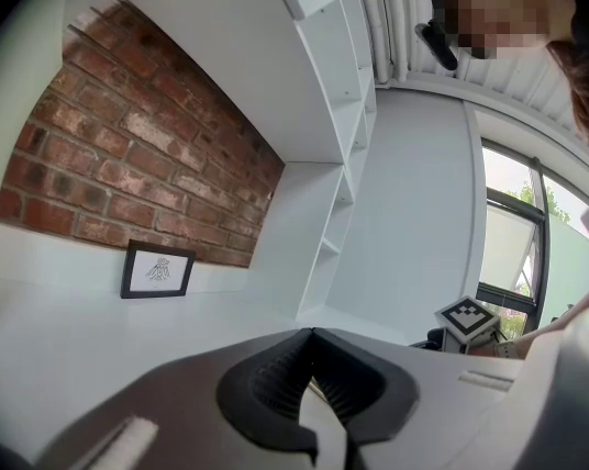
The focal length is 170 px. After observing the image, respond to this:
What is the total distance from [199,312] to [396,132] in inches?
63.89

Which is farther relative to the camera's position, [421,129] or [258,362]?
[421,129]

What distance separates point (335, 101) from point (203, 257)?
0.78 metres

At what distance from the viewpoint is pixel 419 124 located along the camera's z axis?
1.02 m

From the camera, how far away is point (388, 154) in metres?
1.06

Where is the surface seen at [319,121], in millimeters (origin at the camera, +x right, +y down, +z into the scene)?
(56, -289, 375)

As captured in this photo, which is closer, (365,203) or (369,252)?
(369,252)

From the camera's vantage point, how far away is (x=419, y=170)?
93.8 cm

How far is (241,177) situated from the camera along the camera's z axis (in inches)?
22.04

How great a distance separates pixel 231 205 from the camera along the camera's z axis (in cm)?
55.5

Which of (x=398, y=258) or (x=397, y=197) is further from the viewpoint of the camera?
(x=397, y=197)

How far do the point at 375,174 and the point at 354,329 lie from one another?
3.389 feet

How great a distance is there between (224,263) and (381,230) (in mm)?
896

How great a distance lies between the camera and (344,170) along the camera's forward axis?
52.7cm

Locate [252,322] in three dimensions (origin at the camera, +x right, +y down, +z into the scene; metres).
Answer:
(-0.104, 0.205, 0.359)

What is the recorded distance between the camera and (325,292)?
0.70 metres

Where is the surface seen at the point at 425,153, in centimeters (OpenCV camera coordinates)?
(94.6, -63.3, 94.7)

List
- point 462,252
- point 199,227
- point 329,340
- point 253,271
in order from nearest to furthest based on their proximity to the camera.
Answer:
point 329,340
point 199,227
point 253,271
point 462,252

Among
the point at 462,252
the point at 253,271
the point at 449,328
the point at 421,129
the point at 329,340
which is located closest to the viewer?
the point at 329,340

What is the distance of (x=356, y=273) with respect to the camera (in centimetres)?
94.9

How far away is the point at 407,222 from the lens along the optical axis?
89.6 cm

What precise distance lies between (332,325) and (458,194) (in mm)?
1159

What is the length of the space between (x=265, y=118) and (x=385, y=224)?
886mm
